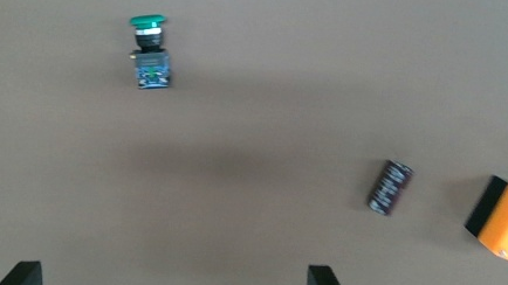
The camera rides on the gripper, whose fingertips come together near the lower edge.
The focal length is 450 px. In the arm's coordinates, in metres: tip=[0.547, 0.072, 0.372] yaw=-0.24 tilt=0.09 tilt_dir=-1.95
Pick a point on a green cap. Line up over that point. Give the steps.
Green cap: at (150, 21)
Spot straight below the gripper: (200, 97)
Offset right in the picture ≈ -0.051 m
Offset up in the picture ≈ 0.087 m
Picture right, in the arm's axes = (cos(yaw), sin(yaw)) = (cos(-0.24), sin(-0.24)) = (0.971, -0.238)
Picture up, in the arm's axes = (-sin(yaw), cos(yaw)) = (0.238, 0.971)
Move = offset right × picture right + offset up × picture up = -0.051 × (0.971, -0.238) + 0.087 × (0.238, 0.971) = (-0.029, 0.097) m
Target = tip + move = (0.547, 0.072) + (-0.029, 0.097) = (0.518, 0.169) m
Length of the move = √((-0.029)² + 0.097²) = 0.101 m
Lined up before the move (within 0.02 m)? 0.101 ≥ 0.02, so no
